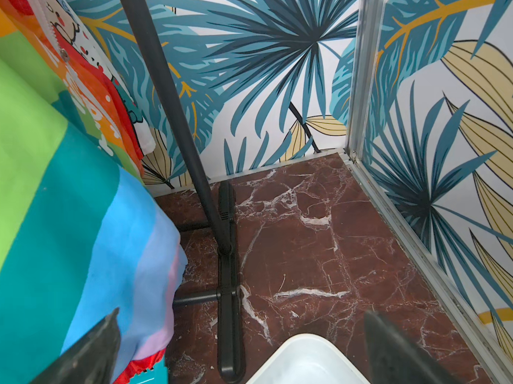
What's the z-distance of the white tray located at 298,379 from the camera, in centimetres? Format: JSON
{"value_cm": 35.6}
Operator question: is the white tray located at 298,379 to the gripper's left in this view? Format: JSON
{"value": false}
How much up or down, in gripper terms, separates the jaws' aim from the white tray located at 298,379, in centimetres? Format: JSON Use signs: + is up.
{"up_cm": -30.6}
